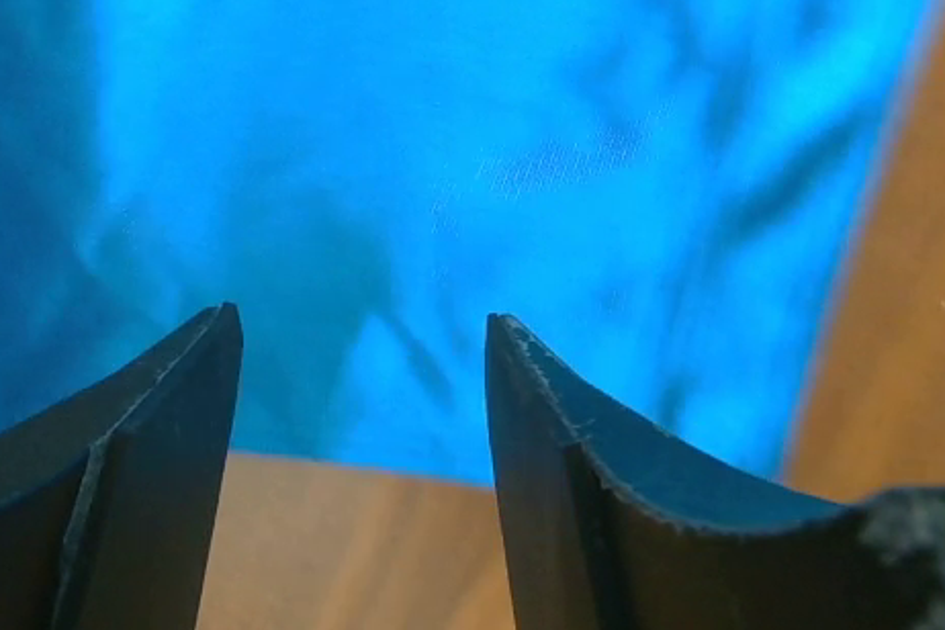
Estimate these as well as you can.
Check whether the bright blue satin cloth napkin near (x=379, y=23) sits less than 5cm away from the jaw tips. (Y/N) N
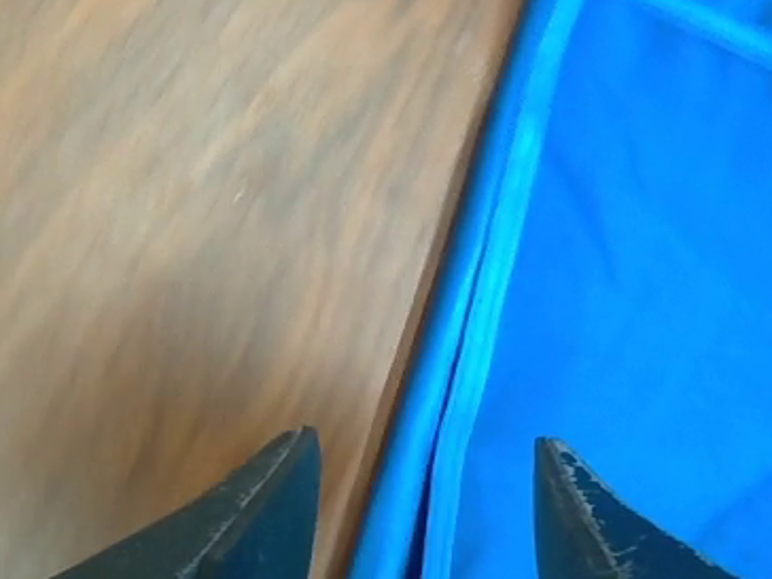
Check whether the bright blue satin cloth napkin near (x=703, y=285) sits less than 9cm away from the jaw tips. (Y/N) N
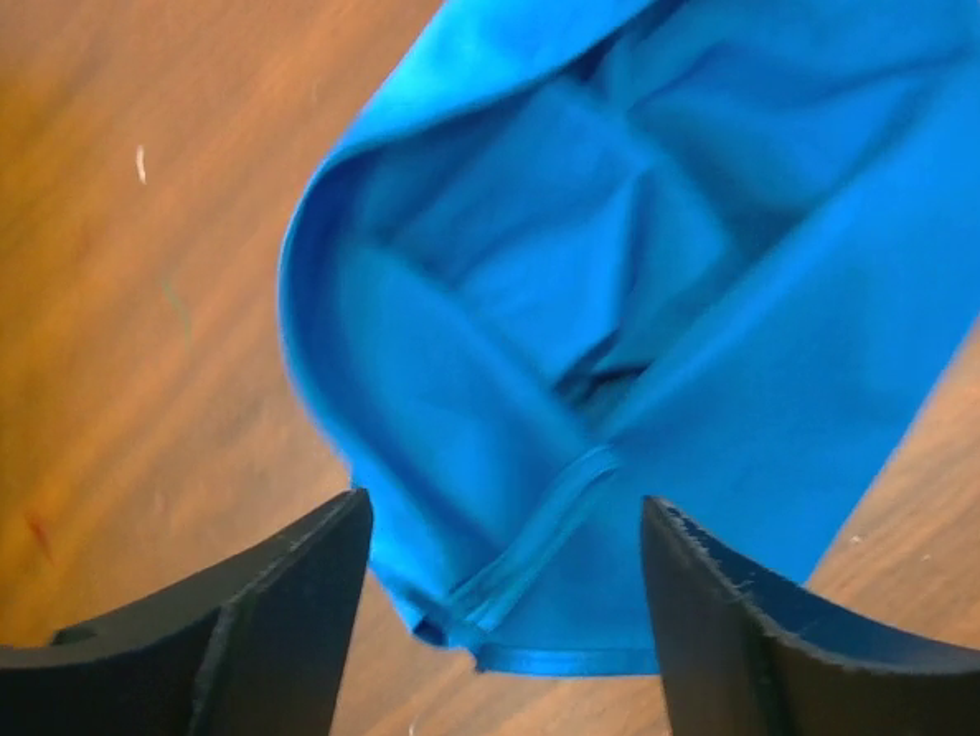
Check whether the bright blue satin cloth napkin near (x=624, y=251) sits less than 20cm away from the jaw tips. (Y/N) Y
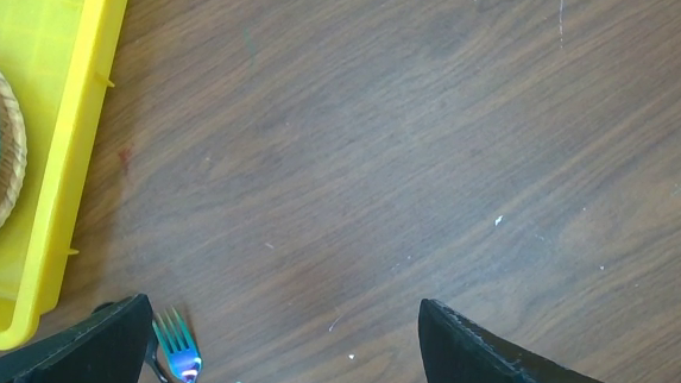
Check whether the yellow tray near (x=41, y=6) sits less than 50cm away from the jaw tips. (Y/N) Y
